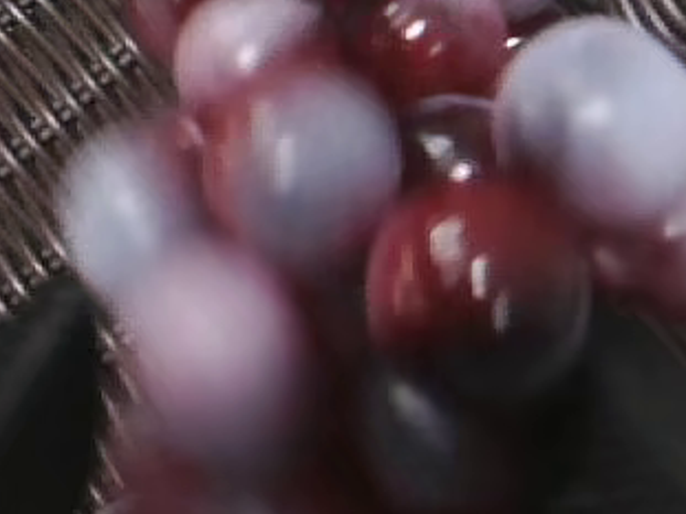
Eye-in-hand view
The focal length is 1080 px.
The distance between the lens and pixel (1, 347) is 11.4 cm.
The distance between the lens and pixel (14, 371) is 11.1 cm.
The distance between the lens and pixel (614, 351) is 11.0 cm.
